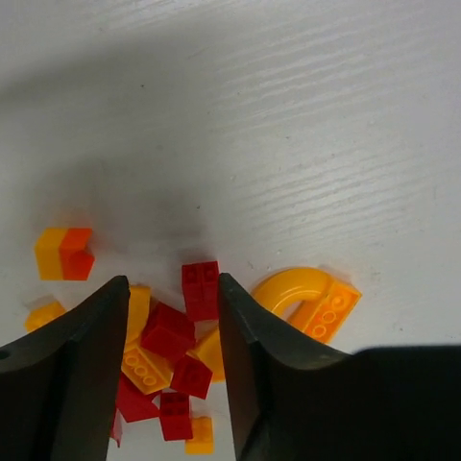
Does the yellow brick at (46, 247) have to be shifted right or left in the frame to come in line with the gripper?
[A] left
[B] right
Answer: B
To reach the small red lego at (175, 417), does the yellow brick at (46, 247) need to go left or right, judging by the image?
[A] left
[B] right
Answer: B
